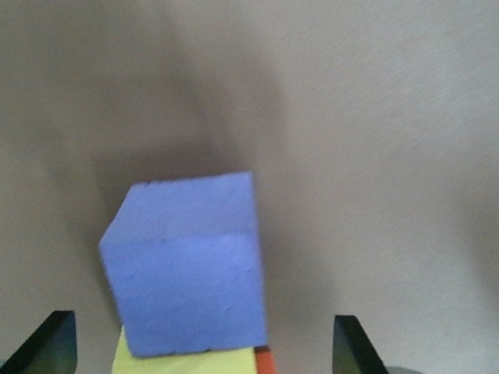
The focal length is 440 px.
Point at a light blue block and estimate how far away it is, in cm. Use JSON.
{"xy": [180, 242], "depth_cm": 16.3}
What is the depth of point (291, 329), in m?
0.258
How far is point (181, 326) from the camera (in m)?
0.179
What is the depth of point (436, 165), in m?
0.211
